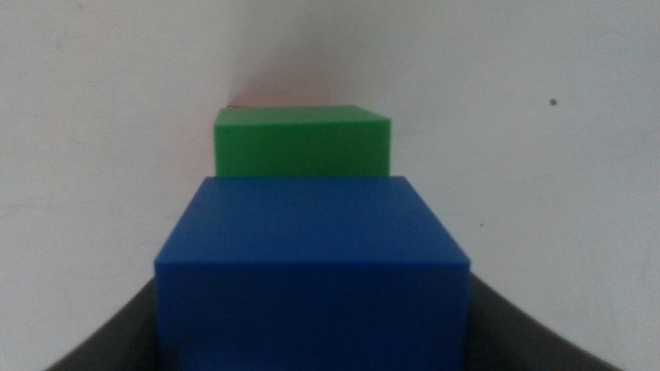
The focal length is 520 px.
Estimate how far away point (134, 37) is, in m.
0.231
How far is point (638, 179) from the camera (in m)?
0.267
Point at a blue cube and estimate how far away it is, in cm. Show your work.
Position in the image: (312, 263)
Opposite edges: (155, 273), (469, 273)
Apparent size = 469 - 155 = 314 px
True size ~ 6.0 cm
Depth = focal length * true size / apparent size = 520 * 6.0 / 314 = 9.9 cm
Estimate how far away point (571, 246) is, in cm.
26.8
